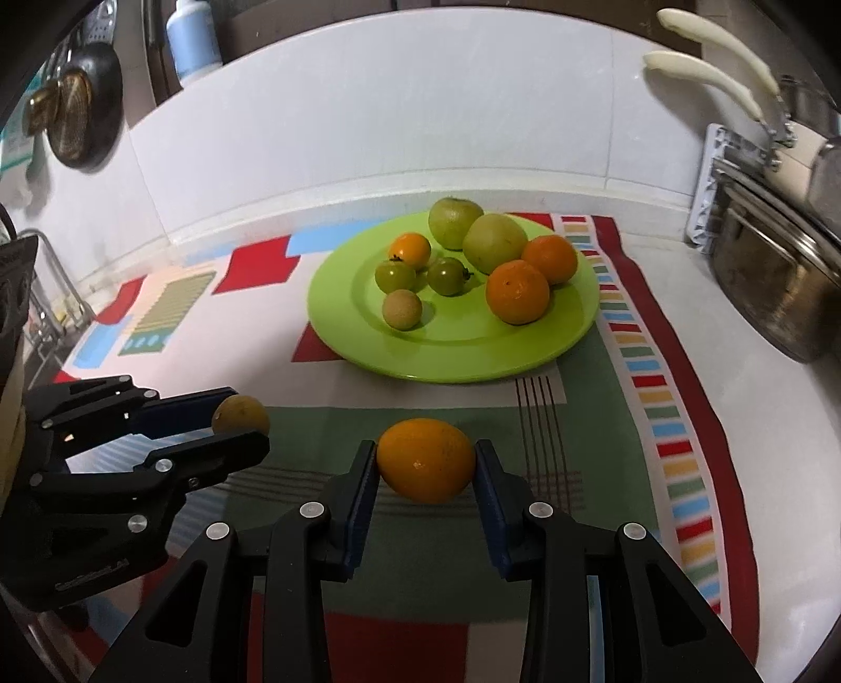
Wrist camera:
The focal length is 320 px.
If a person has spotted the brown fruit near (240, 415), is looking leftward in the picture the right advice for finding the orange fruit near (427, 460)?
no
If someone said the orange fruit near (427, 460) is to the right of the brown fruit near (240, 415) in this photo, would they be right?
yes
